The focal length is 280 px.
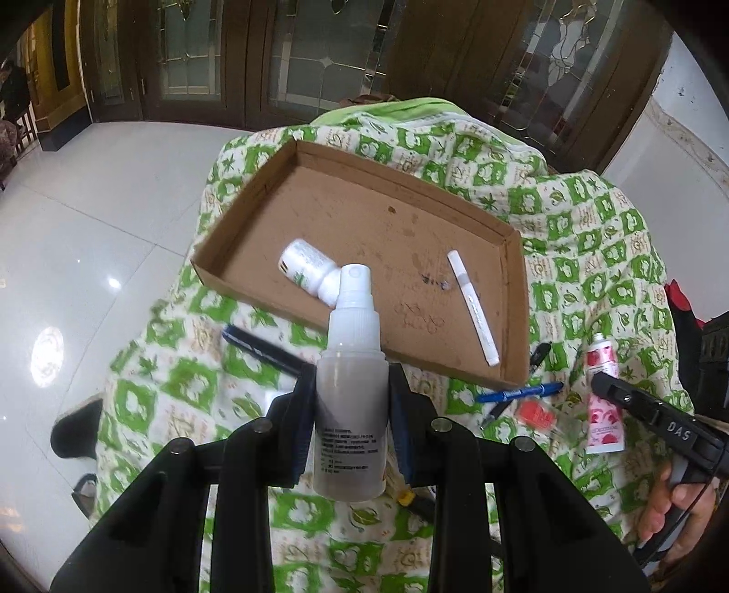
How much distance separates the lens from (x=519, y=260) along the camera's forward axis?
0.921 feet

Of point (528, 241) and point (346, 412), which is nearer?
point (346, 412)

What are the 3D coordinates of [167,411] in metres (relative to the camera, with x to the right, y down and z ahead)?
(-0.131, 0.080, 0.159)

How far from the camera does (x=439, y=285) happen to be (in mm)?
274

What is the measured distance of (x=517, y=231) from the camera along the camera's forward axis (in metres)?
0.300

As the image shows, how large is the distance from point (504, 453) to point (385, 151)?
33.3 cm

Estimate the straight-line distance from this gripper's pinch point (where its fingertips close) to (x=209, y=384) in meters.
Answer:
0.114

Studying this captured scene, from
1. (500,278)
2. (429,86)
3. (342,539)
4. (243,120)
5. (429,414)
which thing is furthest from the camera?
(243,120)

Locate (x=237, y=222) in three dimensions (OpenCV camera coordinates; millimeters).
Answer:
(-104, -71, 238)

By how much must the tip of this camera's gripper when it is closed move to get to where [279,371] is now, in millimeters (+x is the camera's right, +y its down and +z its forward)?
(-53, 19, 72)

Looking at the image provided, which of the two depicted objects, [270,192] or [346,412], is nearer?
[346,412]

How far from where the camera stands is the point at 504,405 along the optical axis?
0.753ft

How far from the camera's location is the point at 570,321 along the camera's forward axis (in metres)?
0.274

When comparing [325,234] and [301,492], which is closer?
[301,492]

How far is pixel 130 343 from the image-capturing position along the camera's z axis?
19.4 cm

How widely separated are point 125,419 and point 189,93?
1.607 meters

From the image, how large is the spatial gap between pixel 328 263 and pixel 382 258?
7.0 cm

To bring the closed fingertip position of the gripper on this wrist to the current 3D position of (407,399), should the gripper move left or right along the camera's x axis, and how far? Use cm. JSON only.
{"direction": "right", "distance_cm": 2.0}

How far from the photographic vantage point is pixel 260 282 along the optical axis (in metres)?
0.233

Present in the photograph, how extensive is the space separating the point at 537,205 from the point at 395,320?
234 millimetres

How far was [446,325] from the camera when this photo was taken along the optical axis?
0.254 m

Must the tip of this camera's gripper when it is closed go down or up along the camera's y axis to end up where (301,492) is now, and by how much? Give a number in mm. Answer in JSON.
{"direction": "down", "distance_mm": 98}

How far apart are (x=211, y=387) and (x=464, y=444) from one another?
172mm

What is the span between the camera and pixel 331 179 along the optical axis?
0.317m

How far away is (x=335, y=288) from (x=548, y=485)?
0.618ft

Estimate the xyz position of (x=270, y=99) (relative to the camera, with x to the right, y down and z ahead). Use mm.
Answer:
(-364, -910, 1006)

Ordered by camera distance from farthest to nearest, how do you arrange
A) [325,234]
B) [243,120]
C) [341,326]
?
[243,120], [325,234], [341,326]
